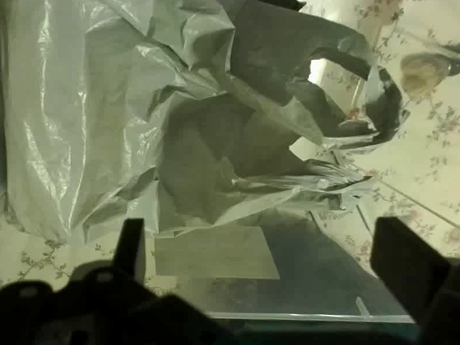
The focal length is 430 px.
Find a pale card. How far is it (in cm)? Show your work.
Pixel: (216, 253)
Edges: (154, 251), (270, 251)
Size in the image = 270 − 154 = 116 px
Real size ≈ 16.1 cm
Distance = focal length × real size / size in the image = 430 × 16.1 / 116 = 59.7 cm
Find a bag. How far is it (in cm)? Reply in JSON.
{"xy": [86, 115], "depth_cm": 40.1}
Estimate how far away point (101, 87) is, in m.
0.397
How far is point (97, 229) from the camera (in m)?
0.448
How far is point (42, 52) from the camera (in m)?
0.364
